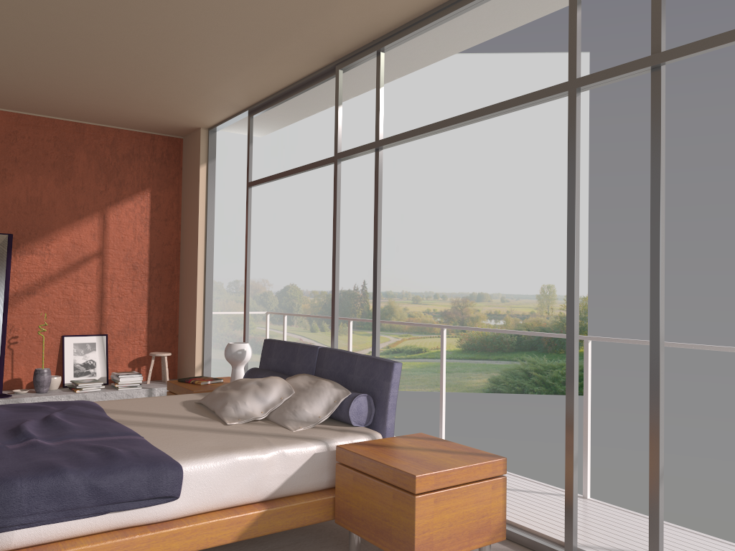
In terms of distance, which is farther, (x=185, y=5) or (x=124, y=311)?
(x=124, y=311)

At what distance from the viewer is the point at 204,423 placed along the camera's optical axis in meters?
3.65

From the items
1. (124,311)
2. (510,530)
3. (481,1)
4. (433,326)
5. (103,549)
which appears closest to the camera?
(103,549)

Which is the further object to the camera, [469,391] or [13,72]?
[469,391]

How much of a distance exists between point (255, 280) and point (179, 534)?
21796mm

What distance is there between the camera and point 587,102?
23.5 m

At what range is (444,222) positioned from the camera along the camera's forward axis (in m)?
23.8

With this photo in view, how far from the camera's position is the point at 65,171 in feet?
22.5

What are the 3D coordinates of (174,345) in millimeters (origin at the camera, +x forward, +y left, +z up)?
(7534, 2290, -828)

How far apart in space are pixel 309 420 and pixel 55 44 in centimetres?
346

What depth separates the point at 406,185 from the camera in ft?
78.6

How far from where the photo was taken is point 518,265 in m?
23.6

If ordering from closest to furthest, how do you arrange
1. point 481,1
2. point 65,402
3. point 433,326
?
point 481,1
point 65,402
point 433,326

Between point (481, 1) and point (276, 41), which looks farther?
point (276, 41)

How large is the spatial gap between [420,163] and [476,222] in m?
3.07

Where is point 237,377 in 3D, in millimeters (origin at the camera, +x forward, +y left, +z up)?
(5142, 1052, -820)

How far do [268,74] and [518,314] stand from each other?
1949cm

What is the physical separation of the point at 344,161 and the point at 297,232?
3.22 m

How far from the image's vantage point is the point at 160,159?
294 inches

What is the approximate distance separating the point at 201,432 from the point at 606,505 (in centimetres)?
243

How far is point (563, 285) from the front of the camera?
23.4 metres

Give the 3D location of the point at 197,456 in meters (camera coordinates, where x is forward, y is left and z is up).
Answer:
(2.95, 0.79, -0.84)

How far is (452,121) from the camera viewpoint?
12.8 feet
